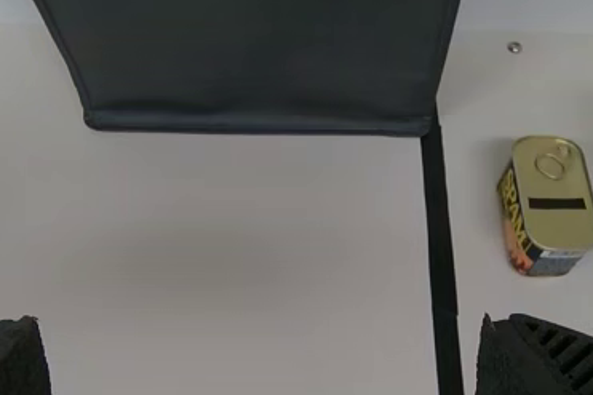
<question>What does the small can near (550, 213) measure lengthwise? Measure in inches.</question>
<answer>4.3</answer>
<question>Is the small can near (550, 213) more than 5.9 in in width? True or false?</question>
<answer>False.</answer>
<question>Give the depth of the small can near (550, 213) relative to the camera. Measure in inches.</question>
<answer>18.0</answer>
